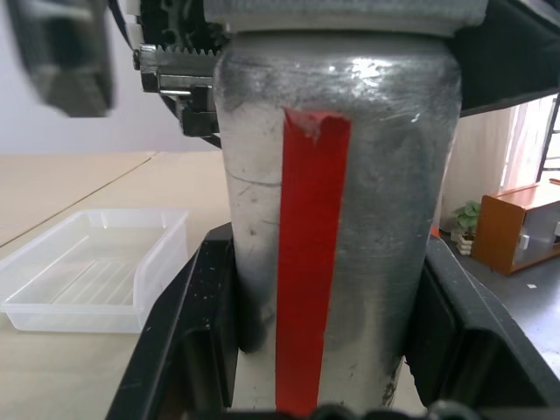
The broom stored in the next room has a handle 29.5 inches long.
> Is pixel (47,308) at a shallower depth than pixel (443,94)?
No
> What's the z-distance of the jar seen at (337,220) from the camera? Use a full sentence.
The range from the camera to the jar seen at (337,220) is 5.8 cm.
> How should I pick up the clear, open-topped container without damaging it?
Grip it gently by its rim or sides so the thin plastic doesn't bend or crack.
> how far pixel (347,349) from the jar seen at (337,220)
Use a full sentence.
The estimated distance from the jar seen at (337,220) to pixel (347,349) is 3.0 cm.
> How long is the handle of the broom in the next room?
29.5 inches
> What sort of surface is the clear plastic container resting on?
A beige tabletop
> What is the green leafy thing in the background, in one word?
Plant
> please estimate depth for pixel (372,268)
Tell me briefly.
Pixel (372,268) sits 6.1 cm from the camera.
